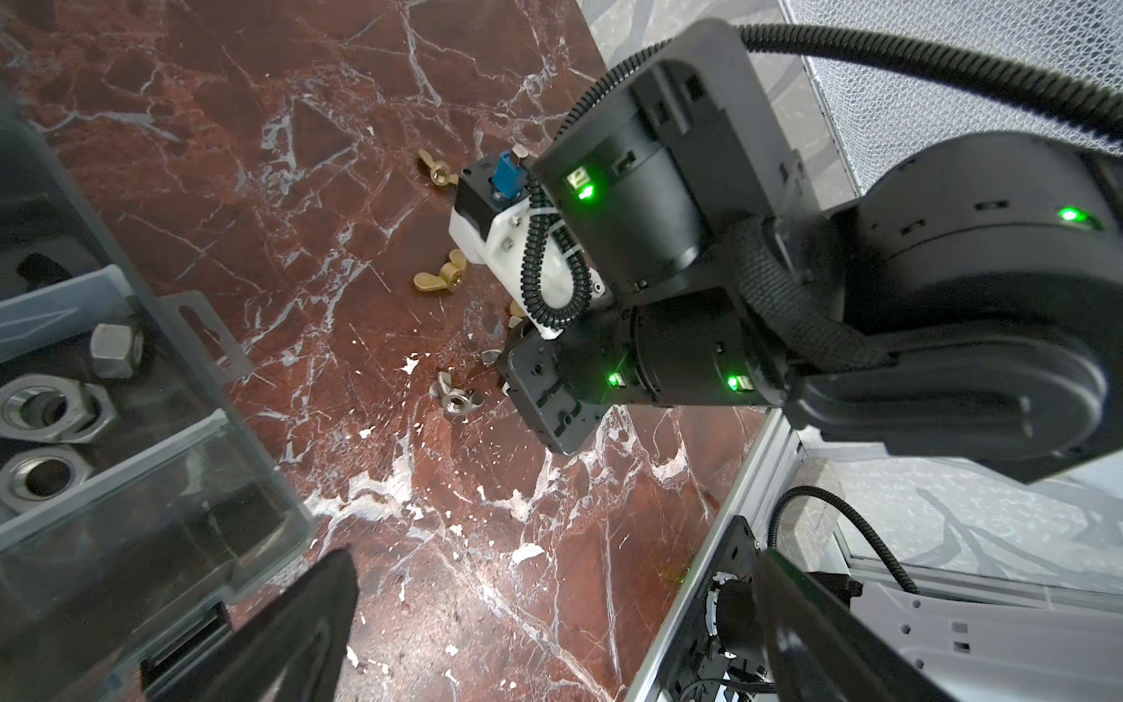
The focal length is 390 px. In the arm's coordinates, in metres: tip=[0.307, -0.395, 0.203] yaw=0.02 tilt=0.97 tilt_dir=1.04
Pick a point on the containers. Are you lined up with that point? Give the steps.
Containers: pixel (138, 437)
Spot straight below the gripper: (363, 522)
Offset right in the picture: about -0.105 m
Offset up in the picture: about 0.041 m
Picture right, in the arm's axes = (cos(yaw), sin(yaw)) = (cos(0.02), sin(0.02)) = (1.000, 0.020)
Picture up, in the arm's axes = (-sin(yaw), cos(yaw)) = (-0.020, 1.000)
Move = offset right * picture right + offset up * picture up = -0.105 * (1.000, 0.020) + 0.041 * (-0.020, 1.000) = (-0.106, 0.039) m
Target = tip + move = (0.307, -0.395) + (-0.106, 0.039) = (0.201, -0.356) m
Length of the move = sqrt((-0.106)^2 + 0.039^2) = 0.113 m
Lined up (within 0.02 m)? 0.113 >= 0.02, so no
